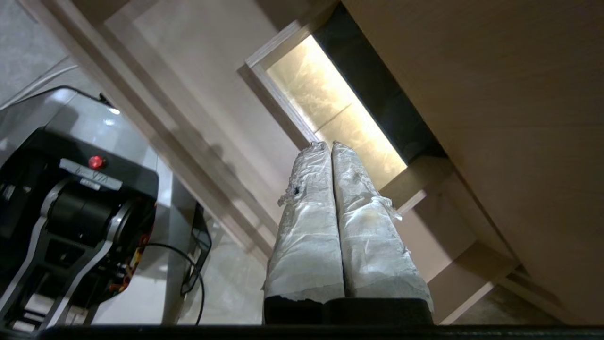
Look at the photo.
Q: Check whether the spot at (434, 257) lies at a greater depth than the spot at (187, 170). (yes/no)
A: Yes.
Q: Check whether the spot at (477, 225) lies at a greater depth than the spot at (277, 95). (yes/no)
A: Yes.
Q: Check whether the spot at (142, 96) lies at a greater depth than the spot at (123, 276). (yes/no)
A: No.
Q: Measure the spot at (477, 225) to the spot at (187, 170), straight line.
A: 25.2 inches.
